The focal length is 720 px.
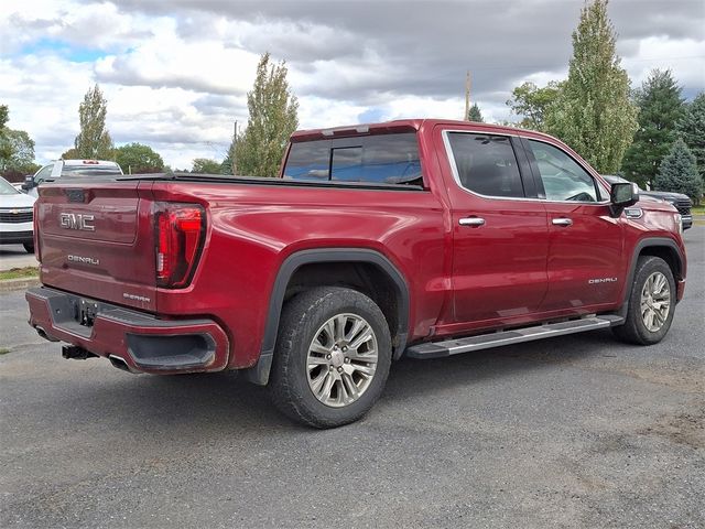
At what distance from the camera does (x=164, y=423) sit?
171 inches

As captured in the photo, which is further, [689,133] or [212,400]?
[689,133]

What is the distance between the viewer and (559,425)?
428cm

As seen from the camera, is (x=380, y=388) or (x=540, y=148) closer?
(x=380, y=388)

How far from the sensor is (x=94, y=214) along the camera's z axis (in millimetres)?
4023

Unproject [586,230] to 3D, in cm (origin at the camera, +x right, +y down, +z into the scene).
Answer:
(184, -26, 568)

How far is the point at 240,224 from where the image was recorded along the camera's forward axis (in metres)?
3.72

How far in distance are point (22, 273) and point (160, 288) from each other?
760 centimetres

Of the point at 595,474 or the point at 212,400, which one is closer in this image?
the point at 595,474

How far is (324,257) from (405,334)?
88 cm

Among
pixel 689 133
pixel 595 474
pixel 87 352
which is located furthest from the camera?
pixel 689 133

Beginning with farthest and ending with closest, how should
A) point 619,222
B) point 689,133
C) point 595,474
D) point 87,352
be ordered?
point 689,133 > point 619,222 > point 87,352 > point 595,474

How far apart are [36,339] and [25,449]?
9.60 feet

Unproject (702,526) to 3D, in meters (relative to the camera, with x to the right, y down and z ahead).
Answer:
(1.47, 1.10, 3.04)

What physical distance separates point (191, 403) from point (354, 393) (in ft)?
3.78

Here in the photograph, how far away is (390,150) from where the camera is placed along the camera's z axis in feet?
16.7

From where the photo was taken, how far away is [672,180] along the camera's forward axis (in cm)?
3997

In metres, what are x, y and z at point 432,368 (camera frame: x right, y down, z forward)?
(0.63, 0.82, 5.68)

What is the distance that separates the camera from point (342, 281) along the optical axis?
450cm

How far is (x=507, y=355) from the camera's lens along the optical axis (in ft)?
20.1

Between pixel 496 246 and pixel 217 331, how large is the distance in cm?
218

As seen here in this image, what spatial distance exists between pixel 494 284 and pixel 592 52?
19270 millimetres

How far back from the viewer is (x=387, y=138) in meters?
5.11
